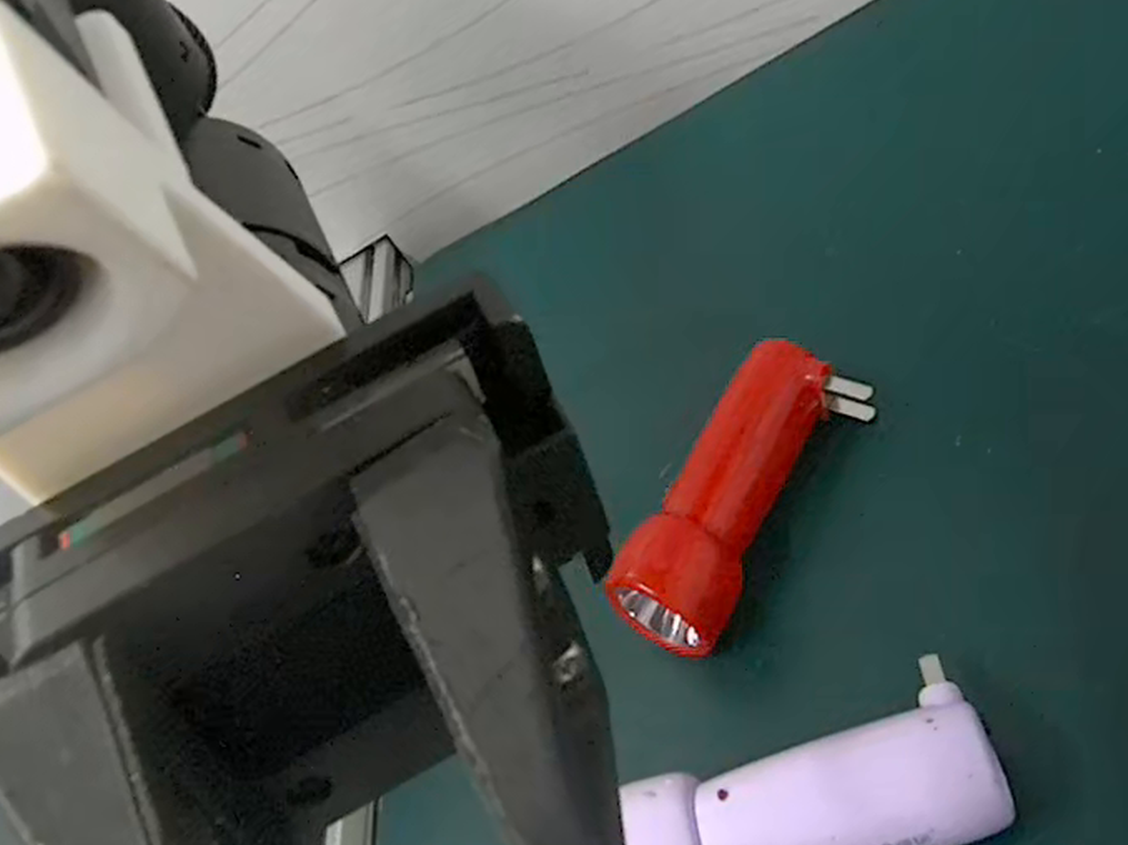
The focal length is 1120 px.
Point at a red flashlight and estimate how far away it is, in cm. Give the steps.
Location: (672, 584)
Endpoints: (638, 631), (827, 364)
Apparent size = √((827 − 638)² + (631 − 364)²) = 327 px
True size ≈ 12.5 cm
Depth = focal length × true size / apparent size = 1120 × 12.5 / 327 = 42.8 cm
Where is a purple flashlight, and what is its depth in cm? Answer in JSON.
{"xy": [895, 792], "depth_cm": 31.4}
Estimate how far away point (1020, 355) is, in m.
0.42
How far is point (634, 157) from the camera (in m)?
0.64
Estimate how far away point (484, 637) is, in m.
0.14
